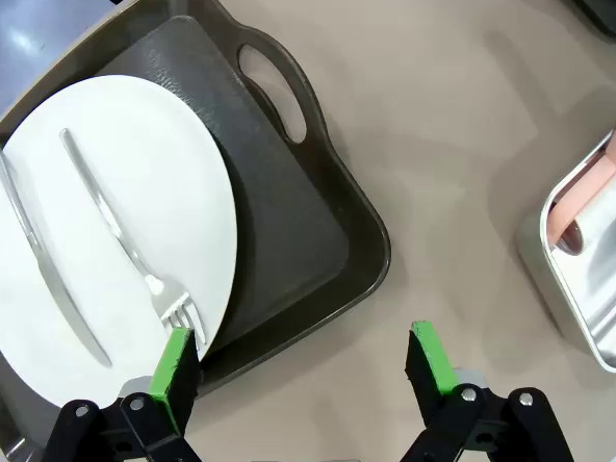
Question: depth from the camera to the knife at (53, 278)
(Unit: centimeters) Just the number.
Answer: 24.2

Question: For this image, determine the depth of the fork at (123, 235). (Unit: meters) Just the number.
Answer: 0.239

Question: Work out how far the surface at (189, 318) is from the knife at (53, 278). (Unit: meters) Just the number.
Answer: 0.123

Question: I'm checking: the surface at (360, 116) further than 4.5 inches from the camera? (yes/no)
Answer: Yes

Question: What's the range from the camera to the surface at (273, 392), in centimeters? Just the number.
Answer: 23.6

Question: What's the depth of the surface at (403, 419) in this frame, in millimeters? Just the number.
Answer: 225

